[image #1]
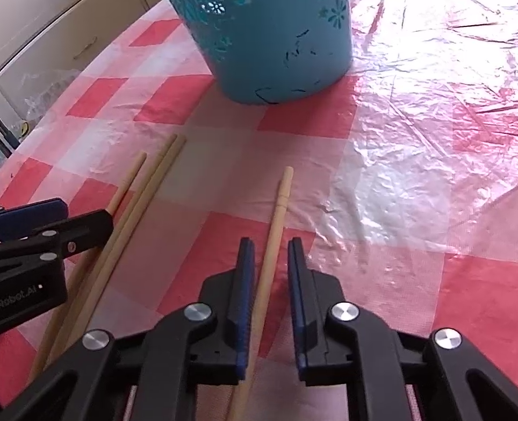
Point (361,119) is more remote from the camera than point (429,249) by fifty-one millimetres.
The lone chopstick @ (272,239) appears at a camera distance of one hundred forty-three millimetres.
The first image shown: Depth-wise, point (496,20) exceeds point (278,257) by forty millimetres.
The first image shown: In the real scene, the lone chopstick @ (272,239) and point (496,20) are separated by two hundred forty-five millimetres, point to point.
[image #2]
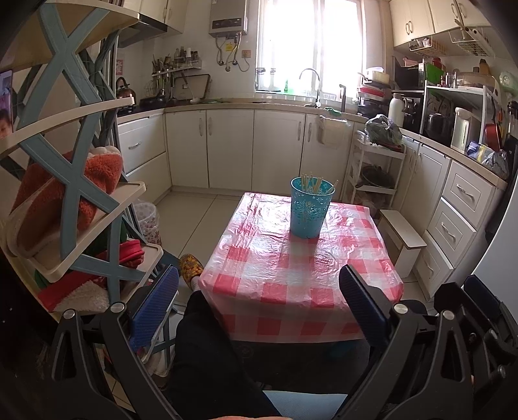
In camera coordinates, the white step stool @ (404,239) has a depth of eight hundred fifty-one millimetres.
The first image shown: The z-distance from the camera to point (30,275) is ninety-one millimetres.
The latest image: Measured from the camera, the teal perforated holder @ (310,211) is five hundred forty-three millimetres away.
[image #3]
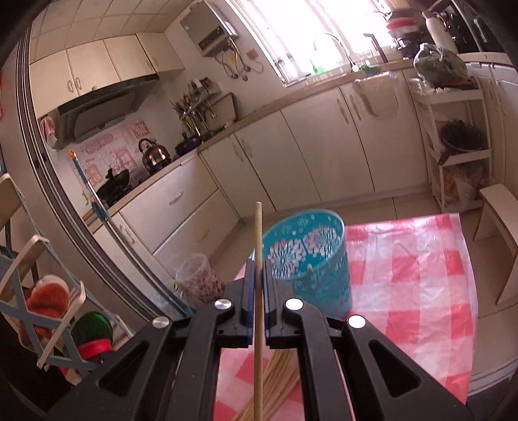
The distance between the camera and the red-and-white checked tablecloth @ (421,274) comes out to two hundred forty-six millimetres.
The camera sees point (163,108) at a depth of one thousand seven hundred thirty-three millimetres.
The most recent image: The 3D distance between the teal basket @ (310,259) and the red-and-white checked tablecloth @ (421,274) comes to two hundred nine millimetres.
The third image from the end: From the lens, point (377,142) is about one hundred fifty-seven millimetres away.
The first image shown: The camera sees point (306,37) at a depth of one hundred fifty-nine millimetres.
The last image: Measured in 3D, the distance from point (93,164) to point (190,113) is one thousand fifty-two millimetres.
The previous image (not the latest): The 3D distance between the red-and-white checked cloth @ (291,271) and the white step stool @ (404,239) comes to eight hundred millimetres.
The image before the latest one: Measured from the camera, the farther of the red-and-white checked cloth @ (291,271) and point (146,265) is the red-and-white checked cloth @ (291,271).
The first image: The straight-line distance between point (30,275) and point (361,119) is one hundred seventy-one millimetres.
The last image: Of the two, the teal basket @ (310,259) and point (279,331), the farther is the teal basket @ (310,259).
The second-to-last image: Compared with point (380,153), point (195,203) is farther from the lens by five hundred twenty-seven millimetres.
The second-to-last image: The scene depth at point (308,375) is five hundred thirty-four millimetres.
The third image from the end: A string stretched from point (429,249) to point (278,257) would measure sixty-two millimetres.
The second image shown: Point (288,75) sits one thousand six hundred seventeen millimetres from the camera.
